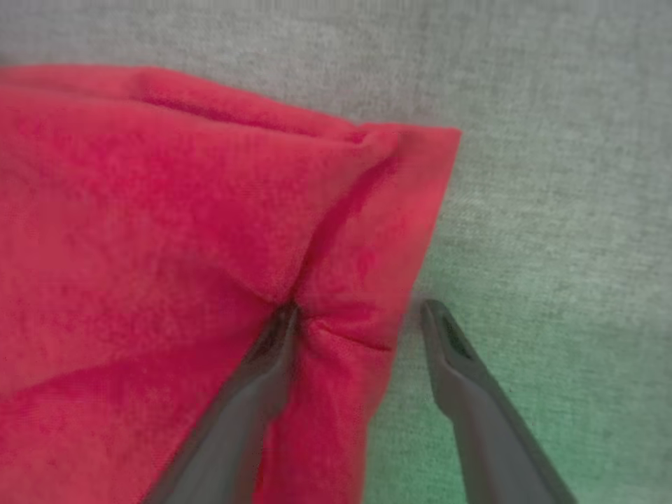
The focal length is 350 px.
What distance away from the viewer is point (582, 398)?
0.288ft

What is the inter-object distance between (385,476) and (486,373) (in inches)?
1.91

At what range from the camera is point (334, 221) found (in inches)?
3.44

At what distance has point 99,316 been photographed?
0.097 metres

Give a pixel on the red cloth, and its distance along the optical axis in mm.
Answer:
(115, 246), 94 mm

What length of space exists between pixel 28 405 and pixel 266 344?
0.082 metres

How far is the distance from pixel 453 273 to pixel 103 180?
9.5 cm

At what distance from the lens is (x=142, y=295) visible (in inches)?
3.70

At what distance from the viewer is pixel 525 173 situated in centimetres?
8.8

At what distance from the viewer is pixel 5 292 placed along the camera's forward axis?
100 mm

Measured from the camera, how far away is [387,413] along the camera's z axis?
9.5cm

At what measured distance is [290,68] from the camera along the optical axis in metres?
0.093

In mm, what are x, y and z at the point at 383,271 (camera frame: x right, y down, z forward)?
(12, 5, 86)

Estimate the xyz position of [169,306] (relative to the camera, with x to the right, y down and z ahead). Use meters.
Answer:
(-0.045, 0.015, 0.095)
